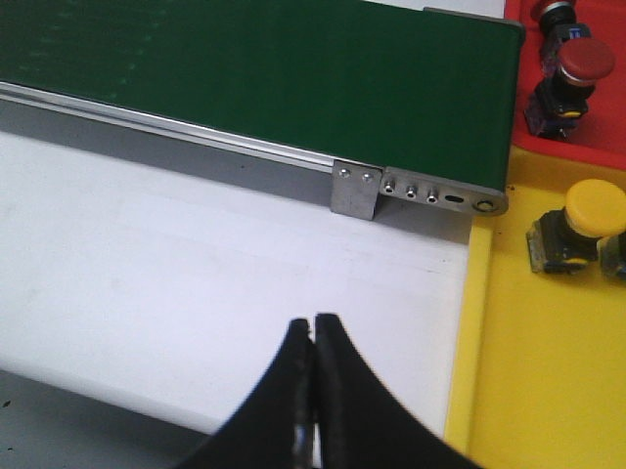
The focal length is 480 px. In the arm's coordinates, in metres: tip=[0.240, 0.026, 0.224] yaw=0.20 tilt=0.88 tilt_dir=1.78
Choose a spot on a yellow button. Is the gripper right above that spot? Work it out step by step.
Yellow button: at (594, 200)
Where the gripper would land: (327, 443)
Gap right in the image ≈ 0.161 m
Gap up in the image ≈ 0.121 m
Image right, in the arm's axes = (cos(yaw), sin(yaw)) = (cos(0.20), sin(0.20)) = (0.980, 0.199)
Image up, in the arm's axes = (-sin(yaw), cos(yaw)) = (-0.199, 0.980)
Move = gap right × image right + gap up × image up = 0.161 × (0.980, 0.199) + 0.121 × (-0.199, 0.980) = (0.134, 0.151) m
Target = tip + move = (0.240, 0.026) + (0.134, 0.151) = (0.374, 0.177) m
Distance to move = √(0.134² + 0.151²) = 0.202 m
Lined up (within 0.02 m)? 0.202 ≥ 0.02, so no
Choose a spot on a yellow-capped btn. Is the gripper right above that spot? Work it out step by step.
Yellow-capped btn: at (563, 238)
Where the gripper would land: (327, 443)
Gap right in the image ≈ 0.156 m
Gap up in the image ≈ 0.114 m
Image right, in the arm's axes = (cos(yaw), sin(yaw)) = (cos(0.20), sin(0.20)) = (0.980, 0.199)
Image up, in the arm's axes = (-sin(yaw), cos(yaw)) = (-0.199, 0.980)
Move = gap right × image right + gap up × image up = 0.156 × (0.980, 0.199) + 0.114 × (-0.199, 0.980) = (0.130, 0.143) m
Target = tip + move = (0.240, 0.026) + (0.130, 0.143) = (0.370, 0.169) m
Distance to move = √(0.130² + 0.143²) = 0.193 m
Lined up (within 0.02 m)? 0.193 ≥ 0.02, so no
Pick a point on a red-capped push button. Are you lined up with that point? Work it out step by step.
Red-capped push button: at (585, 58)
Where the gripper would land: (327, 443)
Gap right in the image ≈ 0.189 m
Gap up in the image ≈ 0.237 m
Image right, in the arm's axes = (cos(yaw), sin(yaw)) = (cos(0.20), sin(0.20)) = (0.980, 0.199)
Image up, in the arm's axes = (-sin(yaw), cos(yaw)) = (-0.199, 0.980)
Move = gap right × image right + gap up × image up = 0.189 × (0.980, 0.199) + 0.237 × (-0.199, 0.980) = (0.138, 0.270) m
Target = tip + move = (0.240, 0.026) + (0.138, 0.270) = (0.378, 0.296) m
Distance to move = √(0.138² + 0.270²) = 0.303 m
Lined up (within 0.02 m)? 0.303 ≥ 0.02, so no
